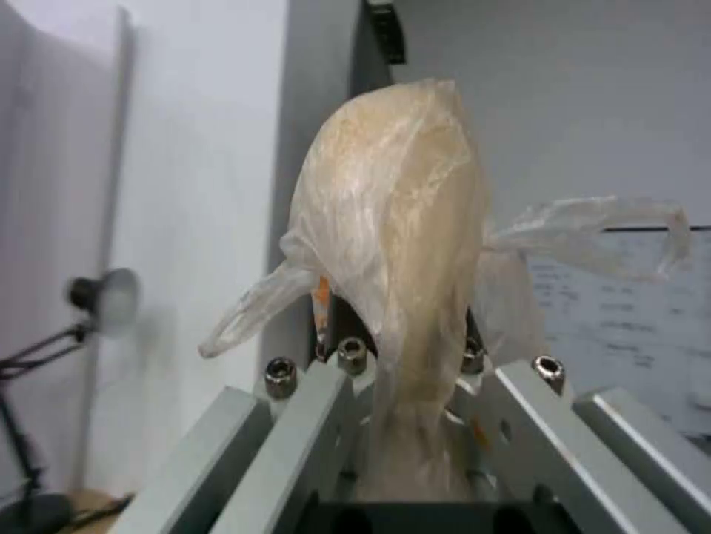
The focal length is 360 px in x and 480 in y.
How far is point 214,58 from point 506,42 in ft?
7.546

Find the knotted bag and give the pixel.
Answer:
(400, 245)

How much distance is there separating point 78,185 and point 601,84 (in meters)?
2.915

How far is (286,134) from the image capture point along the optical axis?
952 mm

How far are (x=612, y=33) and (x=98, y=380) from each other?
314.1 cm

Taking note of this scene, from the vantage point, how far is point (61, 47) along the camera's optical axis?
113.1cm

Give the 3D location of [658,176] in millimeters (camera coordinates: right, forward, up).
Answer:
(1894, 2257, 438)

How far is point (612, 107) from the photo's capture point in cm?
237.7

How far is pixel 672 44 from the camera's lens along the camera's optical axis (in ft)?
7.316

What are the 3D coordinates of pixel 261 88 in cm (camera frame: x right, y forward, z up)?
(-25.1, 93.5, 35.2)

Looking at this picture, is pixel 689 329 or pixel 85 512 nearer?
pixel 85 512

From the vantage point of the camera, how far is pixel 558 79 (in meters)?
2.489

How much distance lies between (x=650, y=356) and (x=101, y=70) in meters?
3.157

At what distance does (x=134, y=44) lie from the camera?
1110 mm

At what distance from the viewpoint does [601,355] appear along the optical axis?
248.4 centimetres

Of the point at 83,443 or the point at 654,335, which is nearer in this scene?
the point at 83,443

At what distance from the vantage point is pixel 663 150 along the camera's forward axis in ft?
7.413
